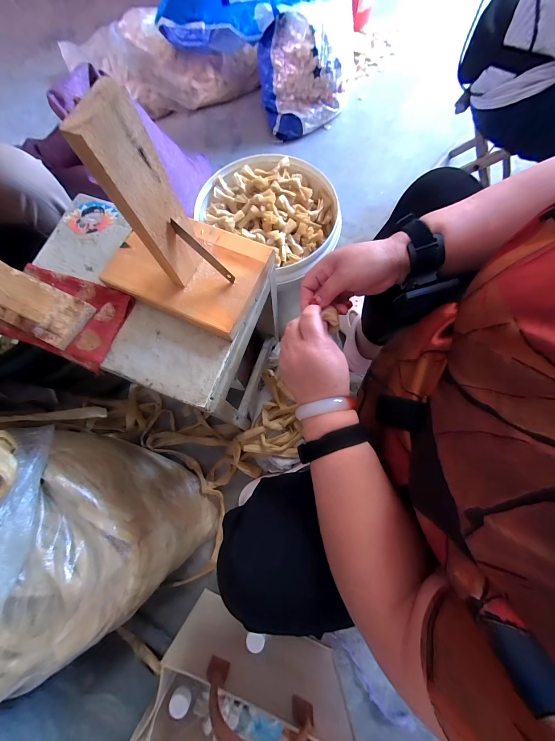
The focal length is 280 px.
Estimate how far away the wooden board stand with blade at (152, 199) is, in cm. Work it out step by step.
Opposite edges: (61, 127), (240, 323)
Actual span ≈ 28.6 cm
Span in pixels = sqrt((240 - 61)^2 + (323 - 127)^2) = 265 px
Depth = focal length * actual span / span in pixels = 280 * 28.6 / 265 = 30.2 cm
